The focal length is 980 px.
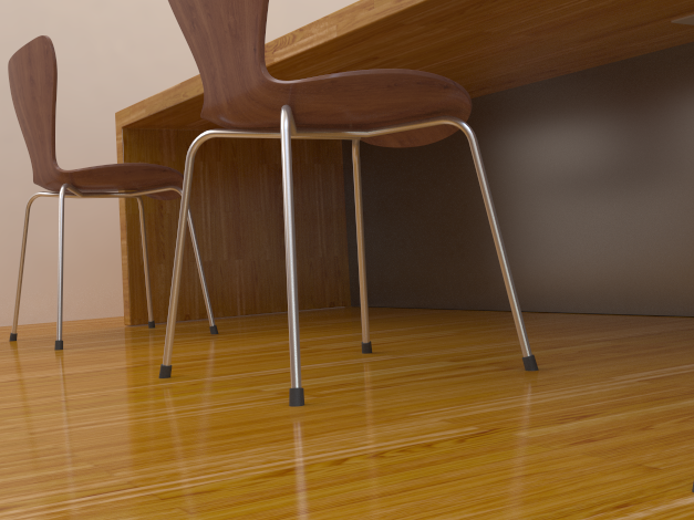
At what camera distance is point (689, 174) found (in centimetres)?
199

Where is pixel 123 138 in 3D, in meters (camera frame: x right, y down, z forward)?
(-0.63, -0.34, 2.75)

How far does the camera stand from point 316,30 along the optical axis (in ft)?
5.94

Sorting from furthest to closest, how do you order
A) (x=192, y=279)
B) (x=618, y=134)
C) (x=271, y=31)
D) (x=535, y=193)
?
(x=271, y=31), (x=192, y=279), (x=535, y=193), (x=618, y=134)

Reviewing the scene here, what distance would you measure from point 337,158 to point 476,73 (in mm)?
983

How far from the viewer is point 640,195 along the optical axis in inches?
82.8

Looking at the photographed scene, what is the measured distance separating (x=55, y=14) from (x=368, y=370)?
228 cm

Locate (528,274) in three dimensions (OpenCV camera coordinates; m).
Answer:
(0.45, 0.04, 2.42)

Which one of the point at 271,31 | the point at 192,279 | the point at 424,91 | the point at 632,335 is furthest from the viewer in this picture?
the point at 271,31

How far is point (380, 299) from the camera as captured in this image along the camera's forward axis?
9.80ft

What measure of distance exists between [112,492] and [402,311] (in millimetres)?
2015

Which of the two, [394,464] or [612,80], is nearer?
[394,464]

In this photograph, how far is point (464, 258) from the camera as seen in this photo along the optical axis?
263 centimetres

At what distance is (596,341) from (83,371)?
85cm

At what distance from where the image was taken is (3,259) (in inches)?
123

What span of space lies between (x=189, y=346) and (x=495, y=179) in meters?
0.94

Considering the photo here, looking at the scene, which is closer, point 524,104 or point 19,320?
point 524,104

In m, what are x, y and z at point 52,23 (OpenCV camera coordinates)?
(-0.98, -0.79, 3.23)

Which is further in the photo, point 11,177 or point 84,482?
point 11,177

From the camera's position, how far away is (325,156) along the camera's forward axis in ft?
10.2

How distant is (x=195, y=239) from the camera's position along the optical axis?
91.0 inches

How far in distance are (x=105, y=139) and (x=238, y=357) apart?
1814 millimetres

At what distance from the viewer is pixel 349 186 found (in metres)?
3.10
